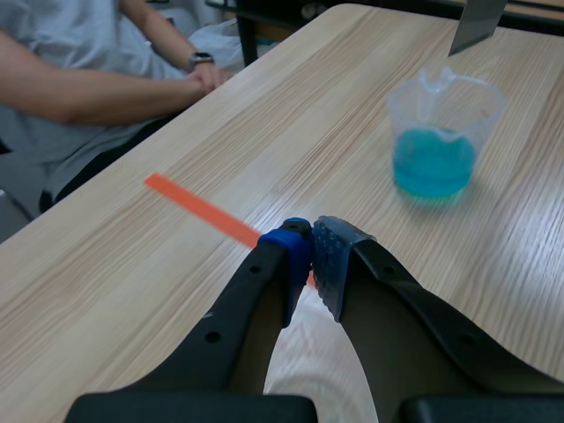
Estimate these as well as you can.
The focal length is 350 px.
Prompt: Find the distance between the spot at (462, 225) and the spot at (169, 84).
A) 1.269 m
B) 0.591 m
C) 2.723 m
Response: B

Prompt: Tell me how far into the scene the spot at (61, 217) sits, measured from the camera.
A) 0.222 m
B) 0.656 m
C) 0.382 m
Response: C

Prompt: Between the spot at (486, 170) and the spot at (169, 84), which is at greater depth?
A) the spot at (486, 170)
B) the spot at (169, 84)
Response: B

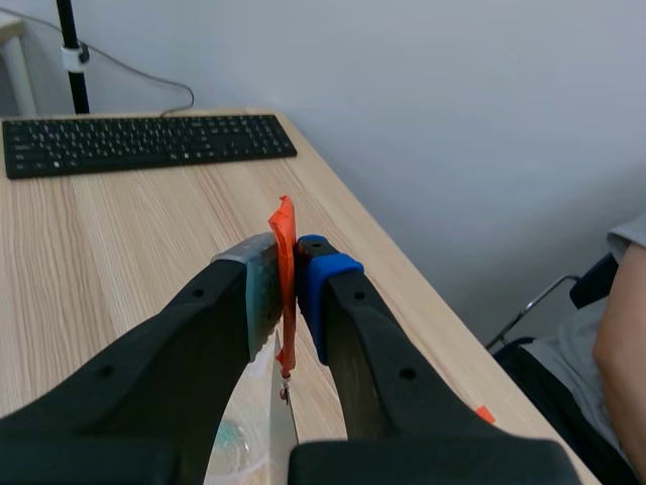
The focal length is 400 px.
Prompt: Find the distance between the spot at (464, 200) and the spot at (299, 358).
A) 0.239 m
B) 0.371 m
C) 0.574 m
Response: C

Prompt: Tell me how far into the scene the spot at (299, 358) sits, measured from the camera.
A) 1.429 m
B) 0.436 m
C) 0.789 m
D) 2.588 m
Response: B

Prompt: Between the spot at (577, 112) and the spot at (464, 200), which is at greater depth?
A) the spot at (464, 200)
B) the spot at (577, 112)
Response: A

